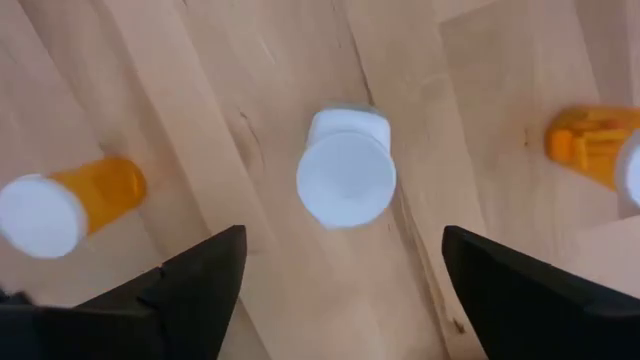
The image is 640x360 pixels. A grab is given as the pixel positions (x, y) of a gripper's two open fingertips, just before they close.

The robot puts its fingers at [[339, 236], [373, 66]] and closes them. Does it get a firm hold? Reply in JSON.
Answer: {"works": true}

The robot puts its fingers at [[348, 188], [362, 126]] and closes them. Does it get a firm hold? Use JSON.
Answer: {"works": false, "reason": "too_narrow"}

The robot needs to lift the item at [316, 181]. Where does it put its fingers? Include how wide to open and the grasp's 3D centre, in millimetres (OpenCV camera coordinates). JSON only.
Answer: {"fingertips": [[285, 155], [412, 159]], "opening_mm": 59, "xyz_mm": [14, -11, 152]}

